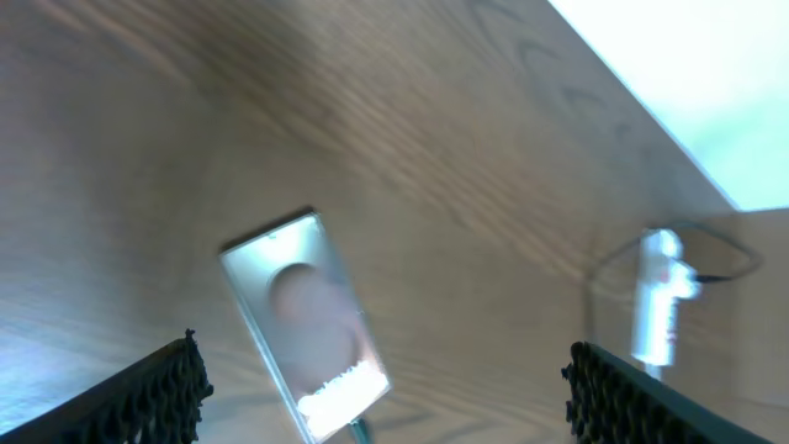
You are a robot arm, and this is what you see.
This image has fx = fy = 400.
How far away along the pointing direction is the phone from the gripper fingertips? (in meters) Tell me briefly.
Something like 0.169 m.
what sideways move puts the gripper in line with the phone? (in meters) Tell me briefly.
0.070 m left.
